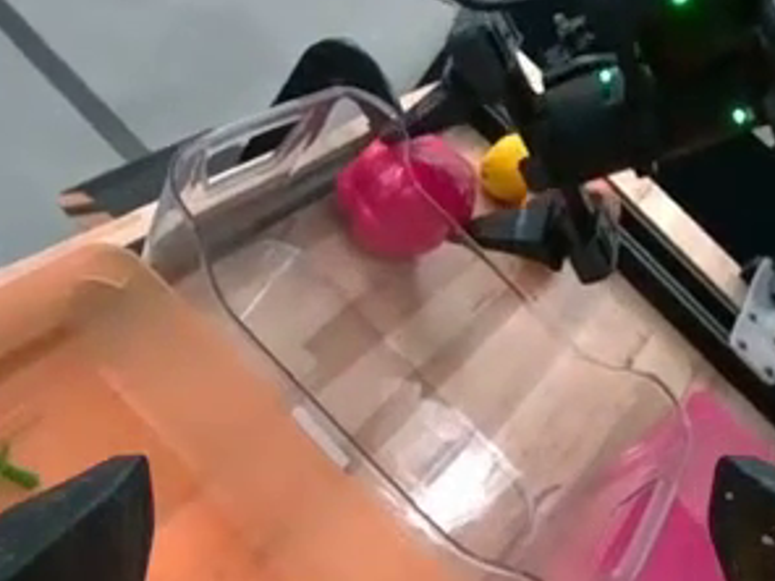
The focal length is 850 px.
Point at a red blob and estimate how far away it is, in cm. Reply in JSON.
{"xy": [407, 179], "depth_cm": 52.8}
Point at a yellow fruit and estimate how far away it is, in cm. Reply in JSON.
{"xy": [496, 166], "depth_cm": 64.1}
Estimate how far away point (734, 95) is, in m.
0.41
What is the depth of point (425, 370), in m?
0.51
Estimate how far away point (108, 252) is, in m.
0.35
